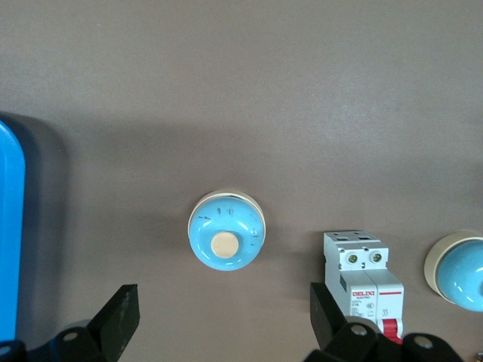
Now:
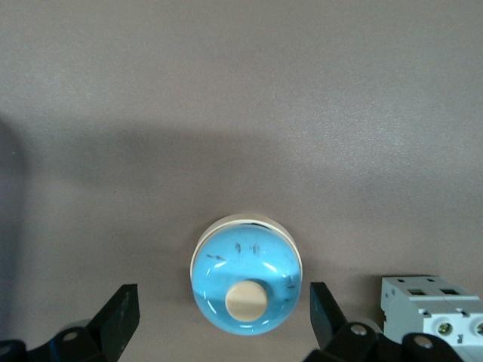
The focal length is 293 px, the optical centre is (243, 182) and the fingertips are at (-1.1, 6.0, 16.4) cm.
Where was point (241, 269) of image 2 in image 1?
[221, 225]
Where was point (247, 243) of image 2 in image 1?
[225, 208]
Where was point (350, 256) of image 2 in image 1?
[300, 218]
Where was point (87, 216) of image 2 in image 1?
[113, 195]
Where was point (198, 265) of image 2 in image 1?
[193, 223]
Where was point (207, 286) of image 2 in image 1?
[199, 236]
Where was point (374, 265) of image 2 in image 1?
[317, 224]
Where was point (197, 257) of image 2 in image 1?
[192, 218]
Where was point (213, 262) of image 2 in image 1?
[202, 221]
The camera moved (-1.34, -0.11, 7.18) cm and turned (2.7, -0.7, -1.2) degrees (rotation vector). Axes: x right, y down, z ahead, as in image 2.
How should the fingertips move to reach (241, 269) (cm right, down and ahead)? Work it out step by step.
Match in image 1: (221, 225)
Lens distortion: small
Without the rotation = (221, 225) rotated by (-2.7, 0.7, 1.2) degrees = (223, 239)
Parallax in y = 239 - 269 = -30 px
Pixels from centre = 239 - 182 = 57 px
Depth = (focal length * move down - pixels from centre * move ahead) / parallax = (293 * (-0.11) - 57 * 7.18) / (-30) = (-32.23 - 409.26) / (-30) = -441.49 / (-30) = 14.7 cm
Right of the camera = (x - centre x) * depth / focal length = (241 - 243) * 14.7 / 293 = -0.1 cm
Down from the camera = (y - centre y) * depth / focal length = (269 - 182) * 14.7 / 293 = 4.4 cm
From the fingertips = (right, down, depth) - fingertips = (-0.1, 4.4, 14.7) - (-1.1, 6.0, 16.4) = (1.0, -1.6, -1.7) cm
Between the fingers? maybe
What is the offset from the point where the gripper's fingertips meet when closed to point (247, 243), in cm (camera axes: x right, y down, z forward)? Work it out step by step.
Match in image 1: (225, 208)
Lens distortion: small
Without the rotation = (225, 208) rotated by (-2.7, 0.7, 1.2) degrees = (228, 222)
Parallax in y = 222 - 243 = -21 px
Pixels from centre = 222 - 182 = 40 px
Depth = (focal length * move down - pixels from centre * move ahead) / parallax = (293 * (-0.11) - 40 * 7.18) / (-21) = (-32.23 - 287.2) / (-21) = -319.43 / (-21) = 15.2 cm
Right of the camera = (x - centre x) * depth / focal length = (247 - 243) * 15.2 / 293 = 0.2 cm
Down from the camera = (y - centre y) * depth / focal length = (243 - 182) * 15.2 / 293 = 3.2 cm
From the fingertips = (right, down, depth) - fingertips = (0.2, 3.2, 15.2) - (-1.1, 6.0, 16.4) = (1.3, -2.8, -1.2) cm
Between the fingers? no
